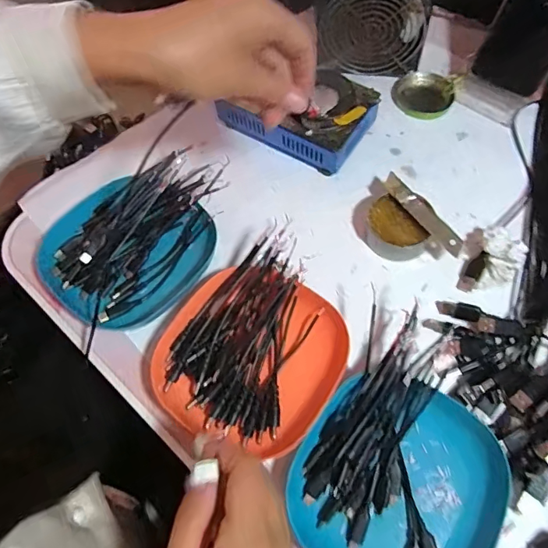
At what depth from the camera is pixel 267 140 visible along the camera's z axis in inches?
19.48

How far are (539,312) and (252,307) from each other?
24.6 cm

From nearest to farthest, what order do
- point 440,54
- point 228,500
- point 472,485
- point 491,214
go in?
1. point 228,500
2. point 472,485
3. point 491,214
4. point 440,54

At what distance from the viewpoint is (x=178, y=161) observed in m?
0.463

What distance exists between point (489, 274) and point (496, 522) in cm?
19.6

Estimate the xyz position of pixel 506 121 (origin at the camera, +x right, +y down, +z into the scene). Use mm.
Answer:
(257, -168, 502)

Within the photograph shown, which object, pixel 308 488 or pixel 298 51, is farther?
pixel 308 488

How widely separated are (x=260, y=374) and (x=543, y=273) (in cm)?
26.7

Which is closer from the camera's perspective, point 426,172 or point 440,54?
point 426,172

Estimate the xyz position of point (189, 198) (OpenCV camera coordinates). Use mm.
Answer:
(-79, -72, 450)

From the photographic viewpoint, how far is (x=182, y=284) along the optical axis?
437mm

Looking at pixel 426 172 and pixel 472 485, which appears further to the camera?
pixel 426 172

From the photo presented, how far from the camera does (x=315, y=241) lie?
45.5 centimetres

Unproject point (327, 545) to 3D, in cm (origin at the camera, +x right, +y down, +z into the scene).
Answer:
(3.8, 18.8, 34.3)

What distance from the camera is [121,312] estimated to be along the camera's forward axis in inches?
16.86

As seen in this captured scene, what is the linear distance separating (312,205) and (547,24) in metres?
0.305

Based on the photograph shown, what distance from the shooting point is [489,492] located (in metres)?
0.340

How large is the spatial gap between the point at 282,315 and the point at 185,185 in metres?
0.159

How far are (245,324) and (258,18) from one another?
232mm

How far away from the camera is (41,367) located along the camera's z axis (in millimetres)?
552

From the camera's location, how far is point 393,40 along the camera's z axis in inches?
19.65

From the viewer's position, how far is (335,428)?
0.363 m

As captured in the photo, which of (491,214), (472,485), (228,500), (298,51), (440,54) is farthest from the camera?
(440,54)
